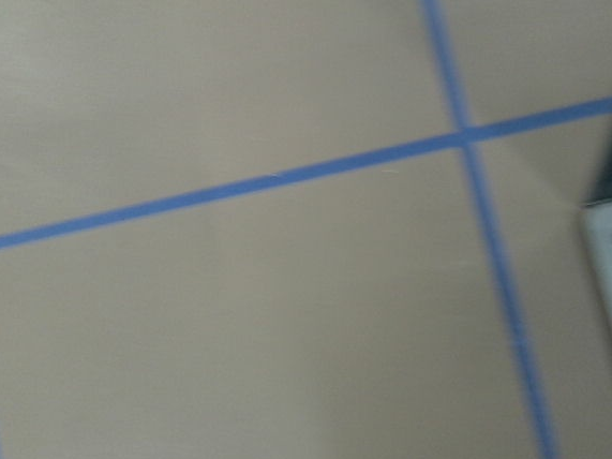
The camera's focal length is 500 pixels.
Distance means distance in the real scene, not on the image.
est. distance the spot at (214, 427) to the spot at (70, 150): 22.7cm.
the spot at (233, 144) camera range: 35.3cm.
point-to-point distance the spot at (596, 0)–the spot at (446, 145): 13.5cm.
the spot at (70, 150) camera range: 36.9cm.
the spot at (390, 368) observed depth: 33.1cm.
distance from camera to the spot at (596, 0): 32.6cm.
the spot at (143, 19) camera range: 36.7cm.
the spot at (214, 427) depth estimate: 34.5cm.
